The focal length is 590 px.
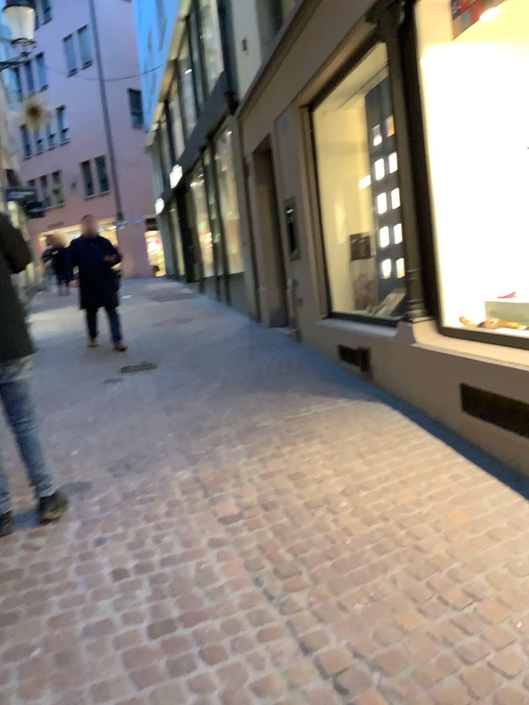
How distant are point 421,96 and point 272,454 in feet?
7.72

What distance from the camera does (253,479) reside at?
316 centimetres

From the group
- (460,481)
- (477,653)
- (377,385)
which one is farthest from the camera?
(377,385)

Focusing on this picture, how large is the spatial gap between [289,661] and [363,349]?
3.18 m

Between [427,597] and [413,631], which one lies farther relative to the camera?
[427,597]

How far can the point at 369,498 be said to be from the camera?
2801 mm

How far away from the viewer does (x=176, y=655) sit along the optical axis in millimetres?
1859

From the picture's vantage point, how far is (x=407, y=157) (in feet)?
12.2

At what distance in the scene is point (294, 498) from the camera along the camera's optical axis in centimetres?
289

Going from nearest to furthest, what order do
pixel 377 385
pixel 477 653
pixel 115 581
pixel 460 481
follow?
1. pixel 477 653
2. pixel 115 581
3. pixel 460 481
4. pixel 377 385

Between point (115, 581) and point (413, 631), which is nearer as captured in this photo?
point (413, 631)

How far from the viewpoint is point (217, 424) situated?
4.09 meters

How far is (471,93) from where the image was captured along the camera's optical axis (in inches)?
143

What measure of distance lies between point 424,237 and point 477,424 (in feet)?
4.11

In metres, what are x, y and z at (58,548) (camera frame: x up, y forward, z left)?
(-0.89, 2.57, 0.90)

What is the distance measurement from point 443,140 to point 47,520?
3.15 meters

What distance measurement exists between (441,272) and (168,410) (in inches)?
88.3

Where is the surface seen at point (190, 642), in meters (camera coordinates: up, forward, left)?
(-0.97, 1.92, 0.24)

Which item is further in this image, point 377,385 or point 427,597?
point 377,385

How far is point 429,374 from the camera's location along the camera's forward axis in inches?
141

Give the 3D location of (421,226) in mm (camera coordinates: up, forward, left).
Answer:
(753, 3711, -1001)

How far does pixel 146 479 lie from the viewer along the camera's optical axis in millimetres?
3285

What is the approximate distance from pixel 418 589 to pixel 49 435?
117 inches
